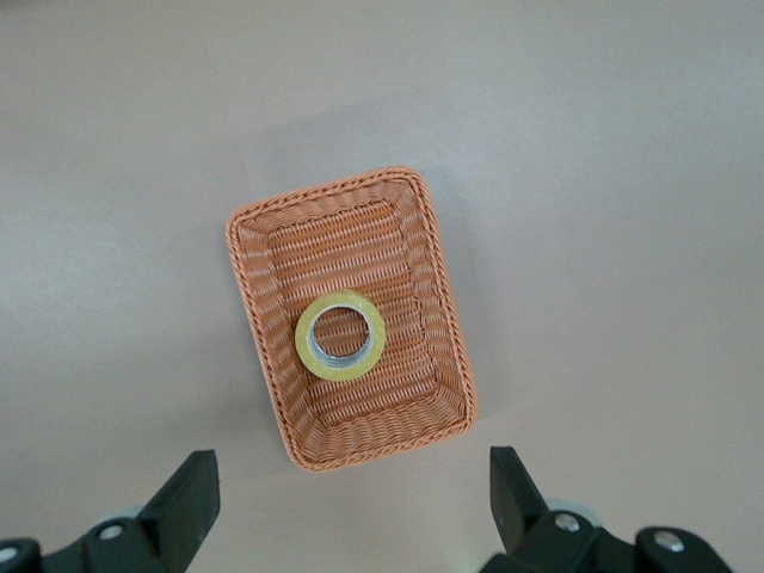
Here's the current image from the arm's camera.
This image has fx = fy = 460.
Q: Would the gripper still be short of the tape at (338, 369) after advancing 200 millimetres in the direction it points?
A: Yes
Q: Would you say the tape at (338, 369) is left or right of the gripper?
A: Left
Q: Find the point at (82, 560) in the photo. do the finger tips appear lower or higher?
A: Higher
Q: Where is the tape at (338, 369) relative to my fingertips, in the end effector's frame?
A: Left by 45 millimetres, down by 93 millimetres, forward by 418 millimetres
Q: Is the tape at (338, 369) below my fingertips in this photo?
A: No
